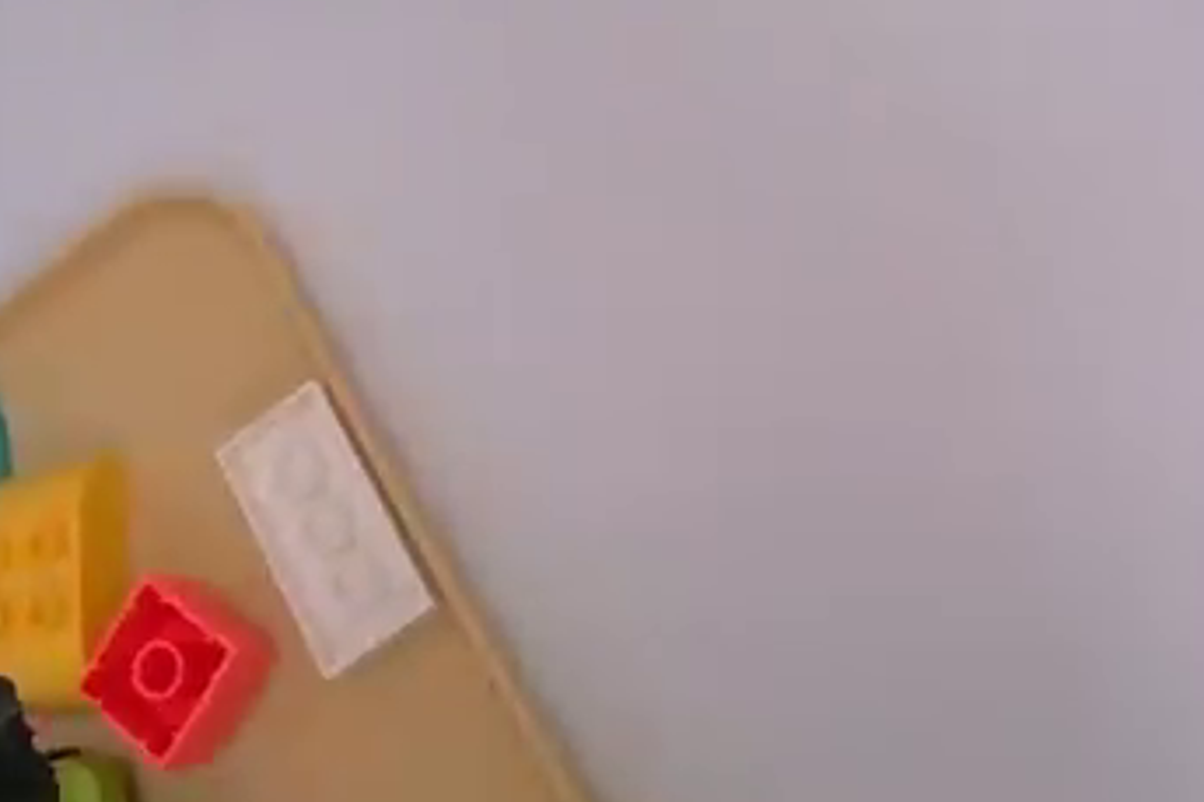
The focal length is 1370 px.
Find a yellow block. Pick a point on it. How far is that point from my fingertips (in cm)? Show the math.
Where the fingertips would meet: at (698, 761), depth ≈ 9.5 cm
Yellow block: at (50, 576), depth ≈ 33.4 cm
Forward = object depth - fingertip depth = 33.4 - 9.5 = 23.9 cm
Right of the fingertips ≈ -15.8 cm
Down from the fingertips ≈ 4.2 cm
Total distance = √(forward² + right² + down²) = √(23.9² + (-15.8)² + 4.2²) = 29.0 cm
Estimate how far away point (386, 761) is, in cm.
31.9
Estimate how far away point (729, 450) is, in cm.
31.8
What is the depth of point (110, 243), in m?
0.370
